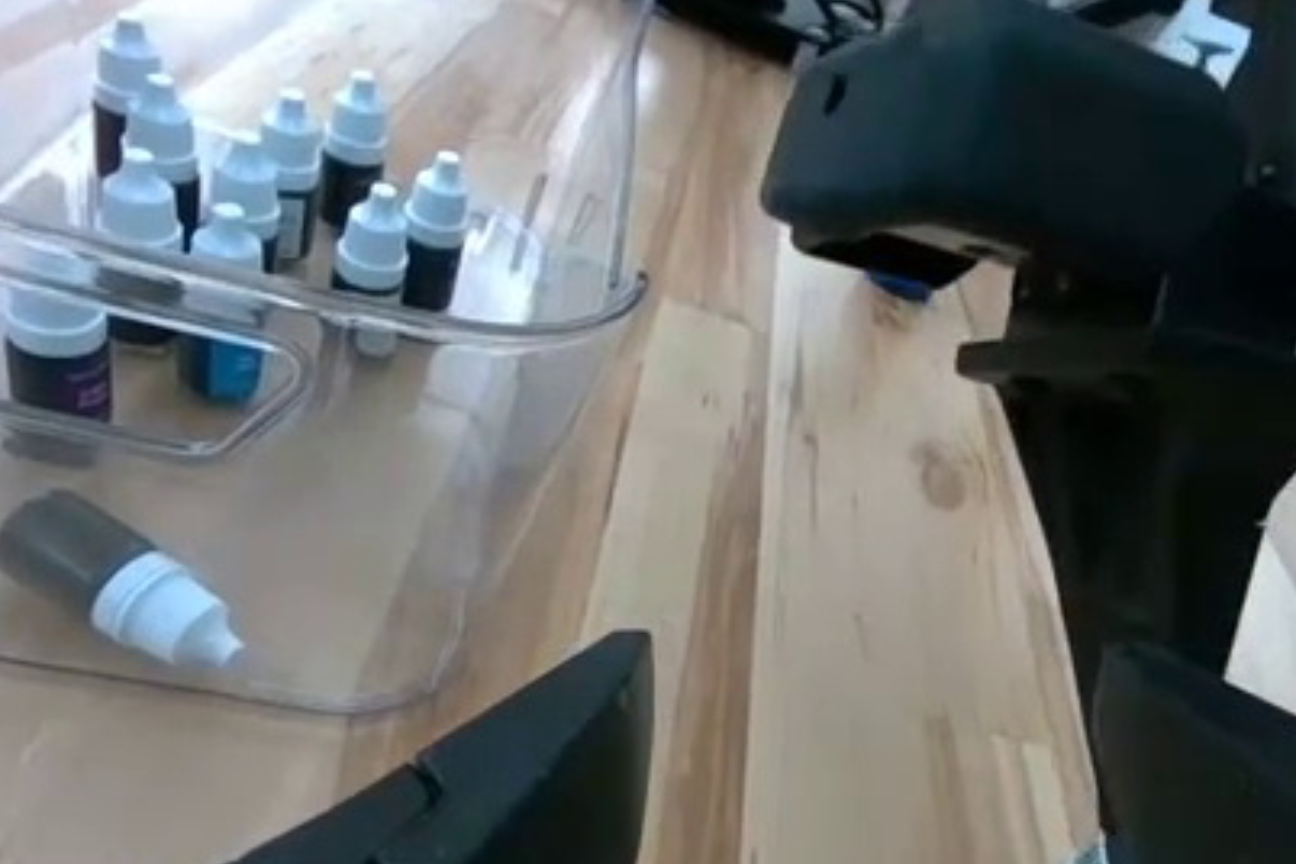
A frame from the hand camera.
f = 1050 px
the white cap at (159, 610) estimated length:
25 mm
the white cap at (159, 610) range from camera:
194 mm
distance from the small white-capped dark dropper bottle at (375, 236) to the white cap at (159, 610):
121 mm
